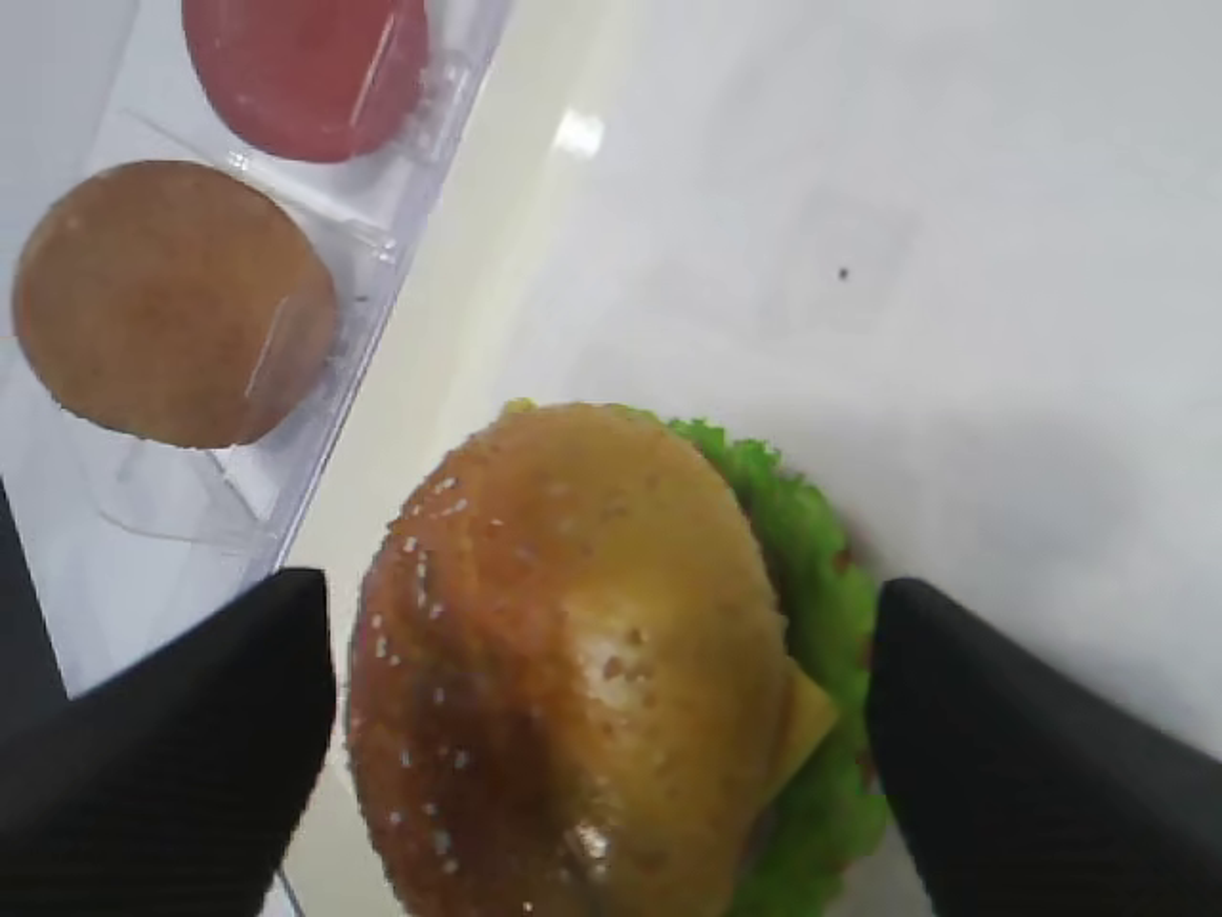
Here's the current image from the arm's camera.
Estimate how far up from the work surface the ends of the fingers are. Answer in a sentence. The fingertips are 6.9 centimeters off the work surface.
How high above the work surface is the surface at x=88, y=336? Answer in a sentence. Relative to the work surface, the height of the surface at x=88, y=336 is 7.6 centimeters.
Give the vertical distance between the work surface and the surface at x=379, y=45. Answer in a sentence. Measured up from the work surface, the surface at x=379, y=45 is at 2.2 centimeters.
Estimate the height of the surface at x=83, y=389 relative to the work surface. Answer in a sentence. Measured up from the work surface, the surface at x=83, y=389 is at 7.2 centimeters.
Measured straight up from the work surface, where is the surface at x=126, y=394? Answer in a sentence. The surface at x=126, y=394 is 6.1 centimeters above the work surface.
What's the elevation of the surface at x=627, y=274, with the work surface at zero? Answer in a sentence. The surface at x=627, y=274 is 0.0 centimeters above the work surface.
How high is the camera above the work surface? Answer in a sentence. The camera is 15.8 centimeters above the work surface.
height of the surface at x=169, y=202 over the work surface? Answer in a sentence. The surface at x=169, y=202 is 6.5 centimeters above the work surface.
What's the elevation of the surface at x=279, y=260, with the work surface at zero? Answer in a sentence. The surface at x=279, y=260 is 2.9 centimeters above the work surface.
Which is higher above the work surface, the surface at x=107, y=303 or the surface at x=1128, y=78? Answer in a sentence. Of the surface at x=107, y=303 and the surface at x=1128, y=78, the surface at x=107, y=303 is higher.
